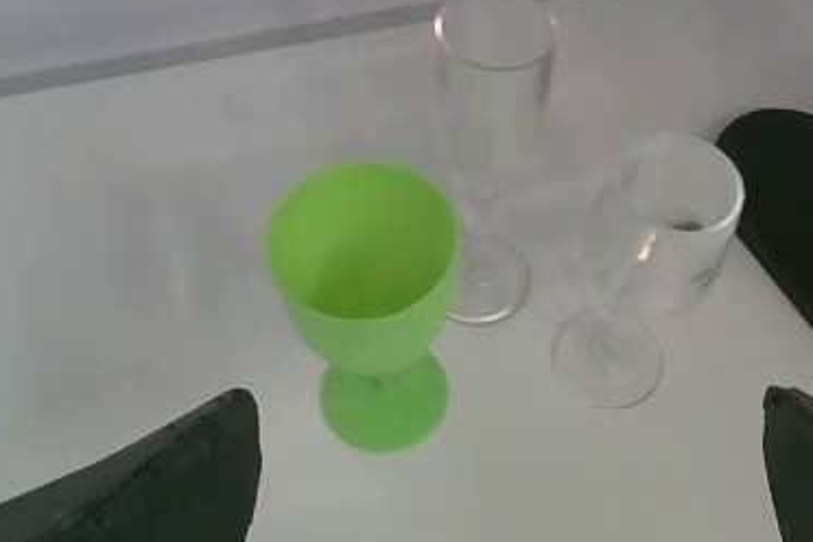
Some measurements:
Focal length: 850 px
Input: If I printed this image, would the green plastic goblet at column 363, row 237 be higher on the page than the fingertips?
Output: yes
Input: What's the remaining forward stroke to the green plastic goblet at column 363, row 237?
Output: ~20.7 centimeters
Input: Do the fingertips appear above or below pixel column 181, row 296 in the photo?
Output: below
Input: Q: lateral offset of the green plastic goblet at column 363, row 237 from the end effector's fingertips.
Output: 7.3 centimeters left
